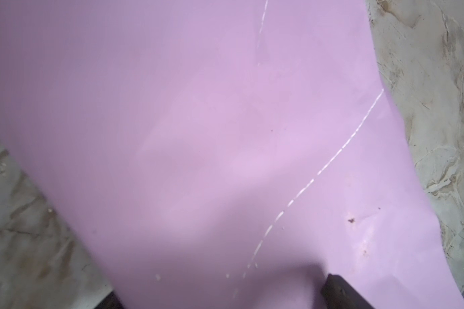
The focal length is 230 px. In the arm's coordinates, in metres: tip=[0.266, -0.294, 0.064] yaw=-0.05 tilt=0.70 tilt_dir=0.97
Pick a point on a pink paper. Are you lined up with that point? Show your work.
Pink paper: pixel (177, 89)
Spot straight below the gripper: (194, 259)
Offset right in the image: about -0.027 m
Offset up in the image: about 0.071 m
Image right, in the arm's axes = (cos(yaw), sin(yaw)) = (cos(-0.05), sin(-0.05)) = (0.999, -0.050)
Image up, in the arm's axes = (-sin(yaw), cos(yaw)) = (0.050, 0.999)
Move = offset right * image right + offset up * image up = -0.027 * (0.999, -0.050) + 0.071 * (0.050, 0.999) = (-0.023, 0.072) m
New position = tip + move = (0.266, -0.294) + (-0.023, 0.072) = (0.243, -0.222) m
Distance to move = sqrt((-0.023)^2 + 0.072^2) = 0.076 m
Lined up (within 0.02 m)? 0.076 >= 0.02, so no
